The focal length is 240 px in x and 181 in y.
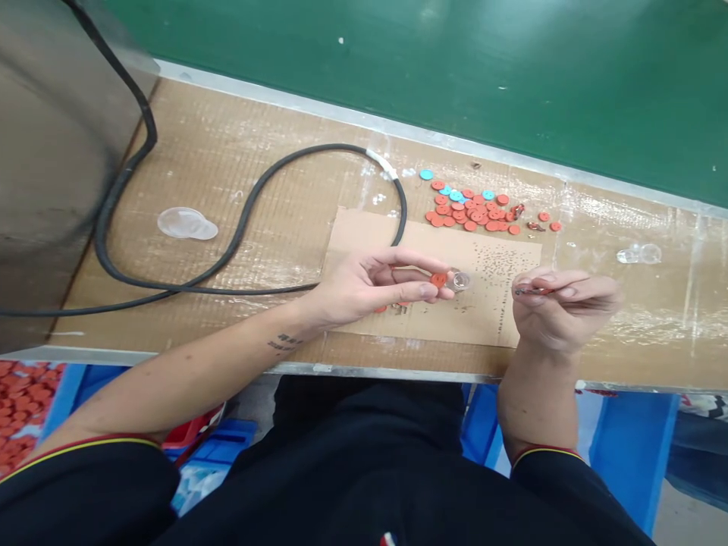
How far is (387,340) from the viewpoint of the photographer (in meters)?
0.288

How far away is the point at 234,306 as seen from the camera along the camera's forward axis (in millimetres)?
284

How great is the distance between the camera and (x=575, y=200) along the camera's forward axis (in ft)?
1.053

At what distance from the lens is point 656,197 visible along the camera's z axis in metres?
0.335

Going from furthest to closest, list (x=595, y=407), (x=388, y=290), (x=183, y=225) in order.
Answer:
(x=595, y=407)
(x=183, y=225)
(x=388, y=290)

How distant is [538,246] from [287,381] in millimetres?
508

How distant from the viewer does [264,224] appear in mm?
291

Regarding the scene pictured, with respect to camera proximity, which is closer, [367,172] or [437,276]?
[437,276]

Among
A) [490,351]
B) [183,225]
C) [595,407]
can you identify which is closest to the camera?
[183,225]

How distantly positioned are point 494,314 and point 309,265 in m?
0.250

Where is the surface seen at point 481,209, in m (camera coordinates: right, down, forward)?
(0.159, -0.114, 0.302)

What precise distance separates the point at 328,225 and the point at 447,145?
0.223 metres

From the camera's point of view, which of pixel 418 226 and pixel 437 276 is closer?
pixel 437 276

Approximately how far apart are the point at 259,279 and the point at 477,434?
0.608m

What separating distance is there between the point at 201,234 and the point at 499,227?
34.8 cm

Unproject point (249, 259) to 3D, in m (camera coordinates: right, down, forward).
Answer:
(-0.127, -0.019, 0.290)

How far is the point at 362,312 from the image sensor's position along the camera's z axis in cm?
17.9

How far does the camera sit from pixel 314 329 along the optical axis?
8.35 inches

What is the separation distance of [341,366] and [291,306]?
141 mm

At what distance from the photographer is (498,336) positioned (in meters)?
0.294

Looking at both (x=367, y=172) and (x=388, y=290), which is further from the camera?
(x=367, y=172)

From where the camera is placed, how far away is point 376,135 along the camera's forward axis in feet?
1.006

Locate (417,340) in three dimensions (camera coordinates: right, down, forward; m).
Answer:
(0.068, 0.112, 0.288)
